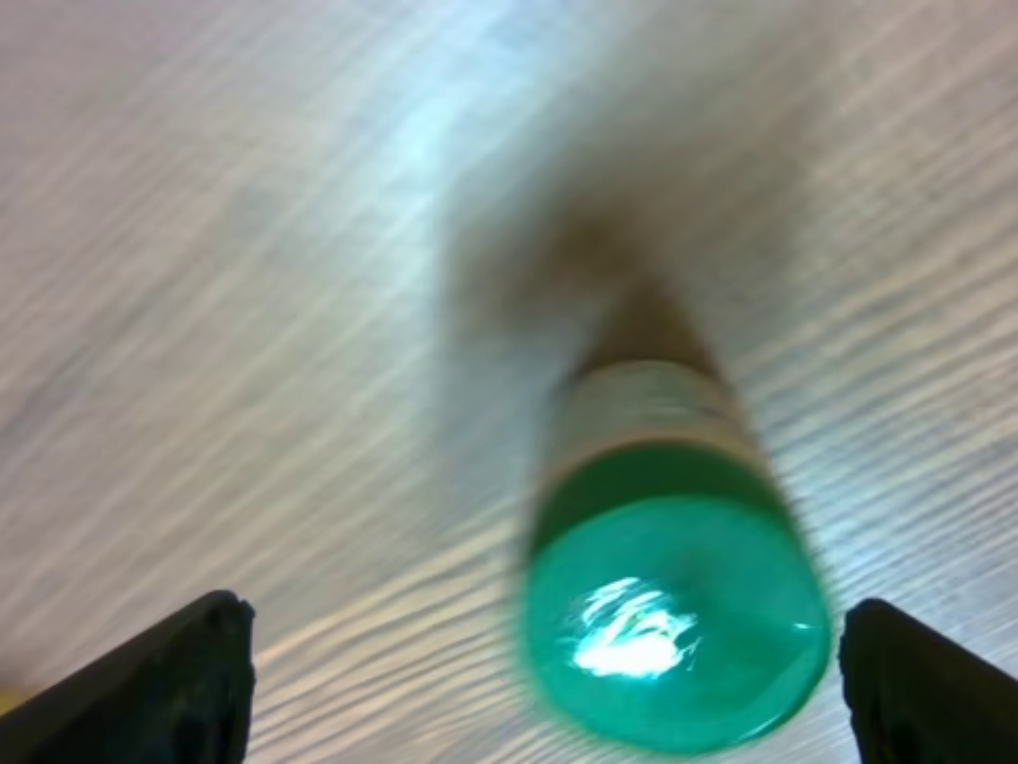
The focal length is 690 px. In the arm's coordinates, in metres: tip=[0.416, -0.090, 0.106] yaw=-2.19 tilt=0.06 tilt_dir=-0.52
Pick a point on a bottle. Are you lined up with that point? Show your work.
Bottle: at (675, 608)
Where the gripper would land: (564, 474)
Error right in the picture ~ 0.020 m
Error up in the picture ~ -0.018 m
Picture right, in the arm's axes = (cos(yaw), sin(yaw)) = (cos(-2.19), sin(-2.19)) = (-0.580, -0.814)
Picture up, in the arm's axes = (-sin(yaw), cos(yaw)) = (0.814, -0.580)
Move = error right * picture right + error up * picture up = 0.020 * (-0.580, -0.814) + (-0.018) * (0.814, -0.580) = (-0.026, -0.006) m
New position = tip + move = (0.416, -0.090) + (-0.026, -0.006) = (0.390, -0.096) m
Distance to move = sqrt((-0.026)**2 + (-0.006)**2) = 0.027 m
Lined up (within 0.02 m)? 0.027 >= 0.02, so no
